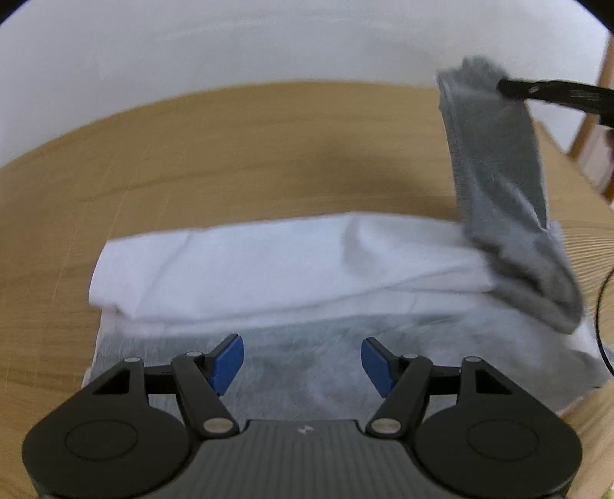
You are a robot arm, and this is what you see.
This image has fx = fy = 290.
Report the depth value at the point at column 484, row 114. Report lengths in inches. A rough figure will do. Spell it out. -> eight inches
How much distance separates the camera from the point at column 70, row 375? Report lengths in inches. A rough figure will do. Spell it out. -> eight inches
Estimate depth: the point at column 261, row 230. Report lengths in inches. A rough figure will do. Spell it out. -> eleven inches
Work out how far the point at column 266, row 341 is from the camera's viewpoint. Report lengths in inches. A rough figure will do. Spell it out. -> nine inches
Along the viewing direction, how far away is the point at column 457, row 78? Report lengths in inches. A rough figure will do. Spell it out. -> eight inches
